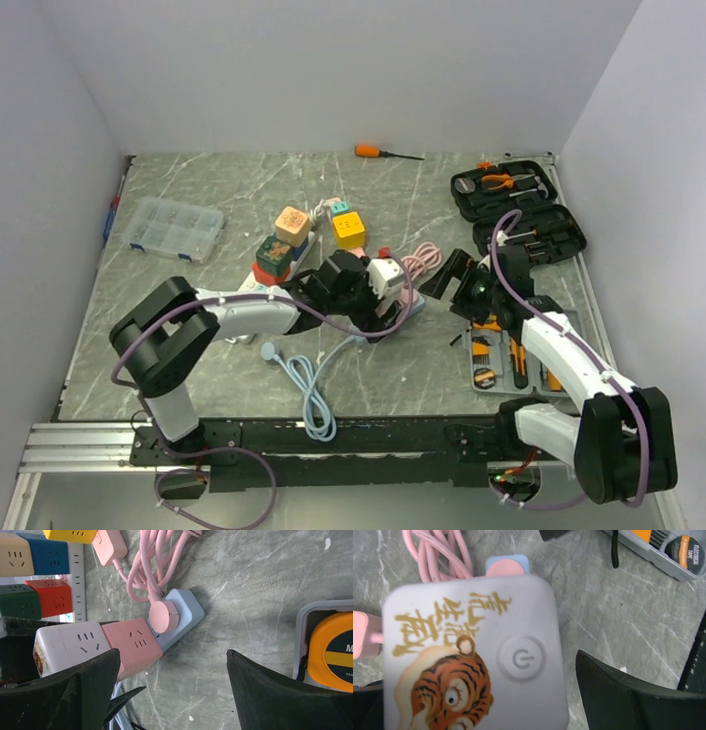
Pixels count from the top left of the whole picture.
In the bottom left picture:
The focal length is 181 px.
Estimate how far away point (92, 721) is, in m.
0.102
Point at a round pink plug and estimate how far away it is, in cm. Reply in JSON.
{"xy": [163, 616], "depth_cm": 19.6}
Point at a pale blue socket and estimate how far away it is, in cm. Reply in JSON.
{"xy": [187, 607], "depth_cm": 19.4}
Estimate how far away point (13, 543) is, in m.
0.267
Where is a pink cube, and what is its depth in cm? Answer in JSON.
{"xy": [133, 644], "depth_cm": 21.0}
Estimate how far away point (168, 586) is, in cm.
24.1
